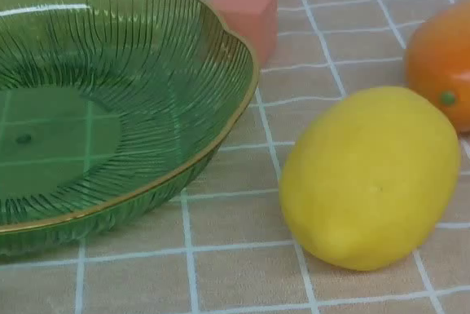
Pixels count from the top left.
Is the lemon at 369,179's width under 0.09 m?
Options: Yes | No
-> Yes
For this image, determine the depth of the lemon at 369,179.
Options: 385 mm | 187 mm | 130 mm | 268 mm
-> 268 mm
